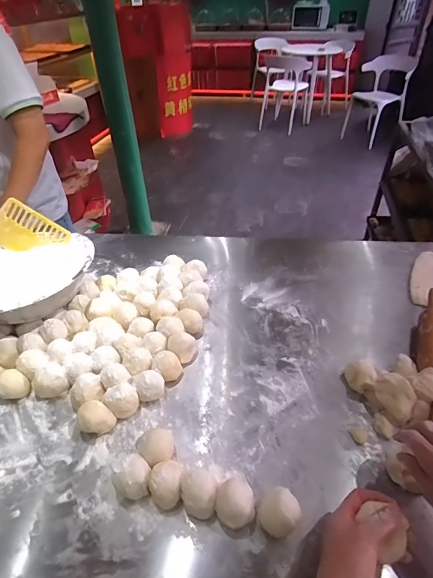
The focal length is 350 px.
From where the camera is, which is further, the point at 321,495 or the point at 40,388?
the point at 40,388

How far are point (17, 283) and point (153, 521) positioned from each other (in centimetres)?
48.4

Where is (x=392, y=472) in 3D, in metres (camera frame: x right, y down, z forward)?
(0.257, 0.268, 0.511)

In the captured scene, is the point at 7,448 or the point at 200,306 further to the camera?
the point at 200,306

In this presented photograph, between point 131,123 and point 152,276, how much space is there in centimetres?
161.7

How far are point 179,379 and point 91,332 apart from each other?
201mm

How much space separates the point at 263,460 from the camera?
0.538m

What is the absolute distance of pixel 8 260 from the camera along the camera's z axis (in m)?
0.742

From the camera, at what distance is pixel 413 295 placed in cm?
82.3

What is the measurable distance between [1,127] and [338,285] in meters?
0.966

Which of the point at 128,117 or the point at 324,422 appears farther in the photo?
the point at 128,117

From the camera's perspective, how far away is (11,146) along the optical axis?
968mm

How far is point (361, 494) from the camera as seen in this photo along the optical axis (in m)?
0.439

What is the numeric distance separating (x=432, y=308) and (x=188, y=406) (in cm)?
53.1

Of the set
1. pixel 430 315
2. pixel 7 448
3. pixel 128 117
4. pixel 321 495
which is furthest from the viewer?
pixel 128 117

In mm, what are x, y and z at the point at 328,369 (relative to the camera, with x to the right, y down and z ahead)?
(214, 153, 667)

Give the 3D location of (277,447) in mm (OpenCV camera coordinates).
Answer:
(95, 250, 551)

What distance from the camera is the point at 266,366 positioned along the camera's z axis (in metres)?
0.670

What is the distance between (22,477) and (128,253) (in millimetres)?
572

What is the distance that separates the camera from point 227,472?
523mm

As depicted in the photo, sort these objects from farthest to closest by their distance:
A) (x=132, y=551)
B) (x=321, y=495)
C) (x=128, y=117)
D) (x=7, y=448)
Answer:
(x=128, y=117)
(x=7, y=448)
(x=321, y=495)
(x=132, y=551)

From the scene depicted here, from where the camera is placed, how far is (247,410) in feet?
1.980

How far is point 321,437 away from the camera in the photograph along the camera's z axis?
562 millimetres
